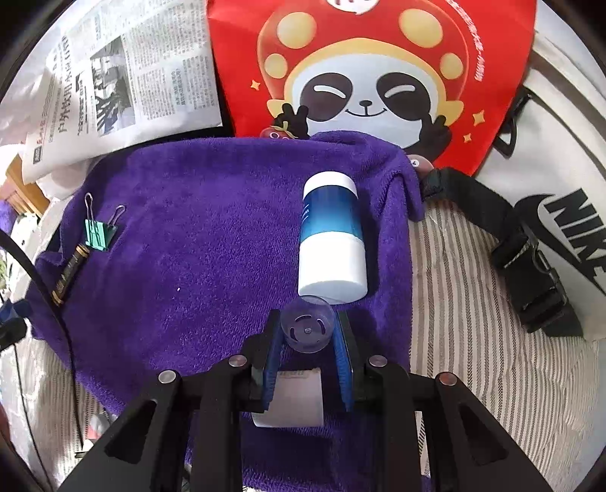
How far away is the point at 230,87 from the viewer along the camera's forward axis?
141mm

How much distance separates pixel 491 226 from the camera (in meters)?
0.15

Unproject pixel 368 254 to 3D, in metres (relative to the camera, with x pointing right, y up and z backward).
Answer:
(0.036, 0.002, -0.136)

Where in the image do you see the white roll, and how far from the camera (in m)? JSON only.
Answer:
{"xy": [288, 397], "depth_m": 0.085}

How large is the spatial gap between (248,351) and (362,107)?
0.540 ft

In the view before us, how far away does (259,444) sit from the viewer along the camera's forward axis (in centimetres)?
9.1

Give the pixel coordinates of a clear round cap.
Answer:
(308, 329)

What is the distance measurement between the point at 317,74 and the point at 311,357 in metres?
0.18

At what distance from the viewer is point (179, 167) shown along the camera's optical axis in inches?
7.21

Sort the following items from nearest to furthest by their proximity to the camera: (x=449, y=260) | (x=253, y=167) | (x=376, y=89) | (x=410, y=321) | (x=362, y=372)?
(x=362, y=372), (x=410, y=321), (x=376, y=89), (x=449, y=260), (x=253, y=167)

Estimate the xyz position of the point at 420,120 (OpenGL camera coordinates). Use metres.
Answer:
(0.082, 0.100, -0.135)

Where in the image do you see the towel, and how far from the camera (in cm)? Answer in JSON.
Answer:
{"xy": [197, 246], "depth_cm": 15.5}

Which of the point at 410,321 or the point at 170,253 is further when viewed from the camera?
the point at 170,253

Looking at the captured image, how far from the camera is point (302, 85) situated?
0.431 feet

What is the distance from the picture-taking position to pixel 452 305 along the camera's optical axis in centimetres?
13.3

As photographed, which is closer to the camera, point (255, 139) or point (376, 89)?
point (376, 89)

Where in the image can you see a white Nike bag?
(561, 212)

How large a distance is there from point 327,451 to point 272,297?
0.310 ft

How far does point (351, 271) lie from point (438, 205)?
126 millimetres

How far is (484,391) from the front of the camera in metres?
0.10

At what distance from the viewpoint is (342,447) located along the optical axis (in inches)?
3.54
